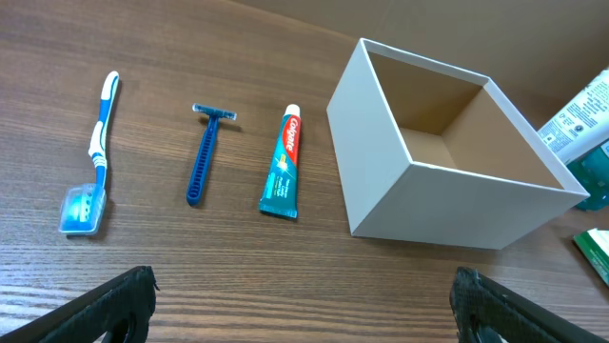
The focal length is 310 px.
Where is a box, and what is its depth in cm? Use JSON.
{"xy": [455, 180], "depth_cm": 23.1}
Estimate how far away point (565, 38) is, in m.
0.647
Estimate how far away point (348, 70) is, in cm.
34.0
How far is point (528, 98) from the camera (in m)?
0.698
